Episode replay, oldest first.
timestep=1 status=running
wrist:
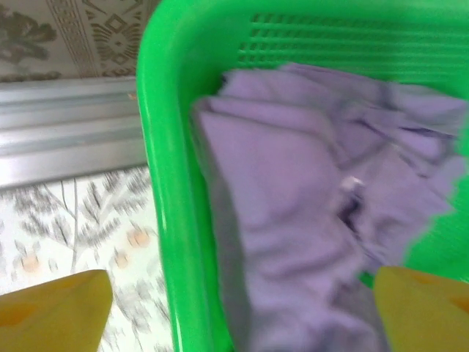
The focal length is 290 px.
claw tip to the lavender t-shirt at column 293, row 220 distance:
9.3 centimetres.
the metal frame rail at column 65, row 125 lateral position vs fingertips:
Left: 12.2 centimetres.
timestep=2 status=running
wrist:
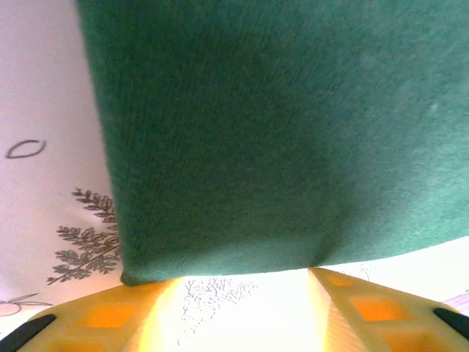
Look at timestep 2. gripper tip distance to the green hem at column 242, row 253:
1.1 centimetres.
